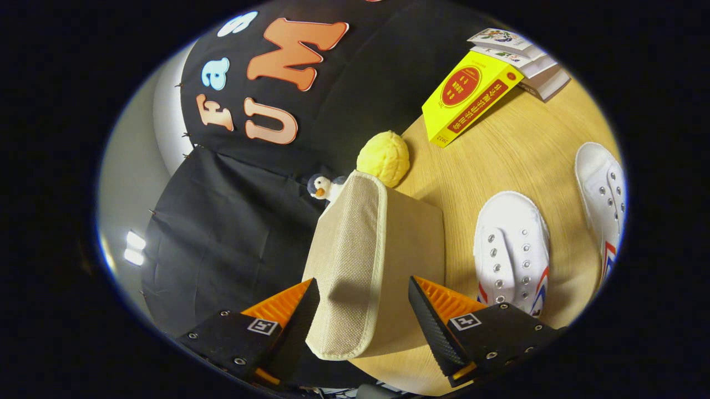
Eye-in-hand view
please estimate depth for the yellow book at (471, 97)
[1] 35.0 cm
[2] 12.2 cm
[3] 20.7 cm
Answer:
3
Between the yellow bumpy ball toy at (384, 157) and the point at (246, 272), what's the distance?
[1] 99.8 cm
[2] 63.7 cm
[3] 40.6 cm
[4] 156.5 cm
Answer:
1
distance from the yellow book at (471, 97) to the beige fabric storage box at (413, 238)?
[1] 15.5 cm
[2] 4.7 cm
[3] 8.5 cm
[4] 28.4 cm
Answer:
4
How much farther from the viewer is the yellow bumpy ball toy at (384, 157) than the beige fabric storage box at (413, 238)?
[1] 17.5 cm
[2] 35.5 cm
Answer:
1
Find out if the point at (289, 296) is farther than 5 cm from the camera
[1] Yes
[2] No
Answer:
1
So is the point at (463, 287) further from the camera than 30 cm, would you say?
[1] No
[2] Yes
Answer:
1
